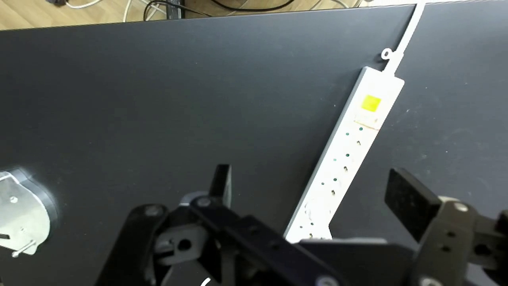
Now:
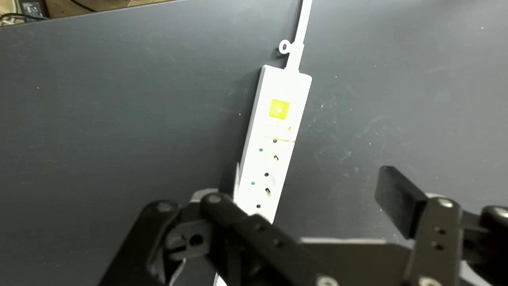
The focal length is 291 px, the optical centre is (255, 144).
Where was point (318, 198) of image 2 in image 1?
hidden
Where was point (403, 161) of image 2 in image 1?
[476, 175]
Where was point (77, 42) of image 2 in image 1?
[231, 31]
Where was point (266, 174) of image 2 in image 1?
[347, 154]
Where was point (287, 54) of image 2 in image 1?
[387, 60]
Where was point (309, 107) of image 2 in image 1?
[396, 108]
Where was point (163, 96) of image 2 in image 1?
[280, 79]
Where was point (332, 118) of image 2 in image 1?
[415, 122]
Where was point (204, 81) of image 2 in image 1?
[314, 73]
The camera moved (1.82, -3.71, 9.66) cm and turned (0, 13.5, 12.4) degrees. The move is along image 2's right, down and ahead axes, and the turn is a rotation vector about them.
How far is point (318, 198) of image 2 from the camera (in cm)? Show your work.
Same point in image 1: hidden, so can't triangulate
Depth by eye ≈ 39.4 cm
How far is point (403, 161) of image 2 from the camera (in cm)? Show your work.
Same point in image 1: (476, 175)
Lens distortion: small
Corrected for the turn = (476, 175) rotated by (0, -13.5, -12.4) degrees = (384, 136)
Shift in y = 136 - 161 = -25 px
Pixels from centre = 136 - 144 = -8 px
Depth = (focal length * move down - pixels from centre * move ahead) / shift = (291 * (-3.71) - (-8) * 9.66) / (-25) = (-1079.61 - (-77.28)) / (-25) = -1002.33 / (-25) = 40.1 cm
